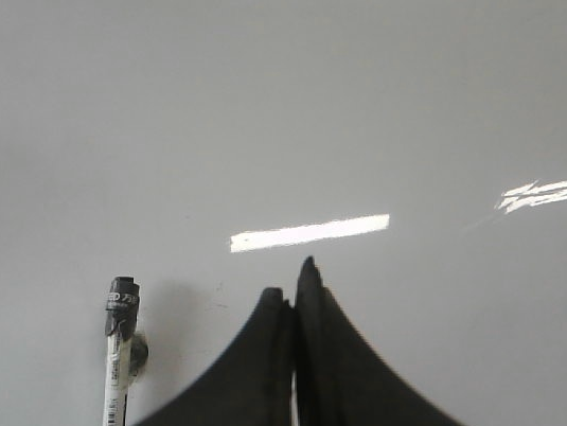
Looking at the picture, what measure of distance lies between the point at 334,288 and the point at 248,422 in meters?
0.359

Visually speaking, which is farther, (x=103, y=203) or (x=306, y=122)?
(x=306, y=122)

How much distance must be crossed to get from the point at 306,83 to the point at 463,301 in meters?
0.225

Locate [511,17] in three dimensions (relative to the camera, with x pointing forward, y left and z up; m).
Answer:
(0.470, -0.208, 0.179)

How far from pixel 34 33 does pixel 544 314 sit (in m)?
0.474

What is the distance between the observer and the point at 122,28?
424 mm

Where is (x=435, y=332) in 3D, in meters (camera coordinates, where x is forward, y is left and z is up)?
(0.425, -0.124, -0.098)

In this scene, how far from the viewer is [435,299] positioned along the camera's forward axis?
0.429 m

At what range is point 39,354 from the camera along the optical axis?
0.385 m

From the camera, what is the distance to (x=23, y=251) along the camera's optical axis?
1.282 feet

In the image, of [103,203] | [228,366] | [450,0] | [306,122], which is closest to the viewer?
[228,366]

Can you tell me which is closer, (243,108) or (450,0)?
(243,108)

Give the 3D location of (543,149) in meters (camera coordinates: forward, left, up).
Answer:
(0.457, -0.230, 0.056)

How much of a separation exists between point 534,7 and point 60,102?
16.62 inches

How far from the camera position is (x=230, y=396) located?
0.072 m

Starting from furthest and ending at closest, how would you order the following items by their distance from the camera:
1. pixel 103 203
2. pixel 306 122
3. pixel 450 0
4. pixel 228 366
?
pixel 450 0 → pixel 306 122 → pixel 103 203 → pixel 228 366

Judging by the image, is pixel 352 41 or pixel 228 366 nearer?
pixel 228 366

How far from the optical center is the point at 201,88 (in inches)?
16.75

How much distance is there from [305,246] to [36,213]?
0.205 metres

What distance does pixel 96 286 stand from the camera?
1.294ft

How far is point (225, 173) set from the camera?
0.417 metres

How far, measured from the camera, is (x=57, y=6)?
0.419 m

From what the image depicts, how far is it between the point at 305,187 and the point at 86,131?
176 millimetres
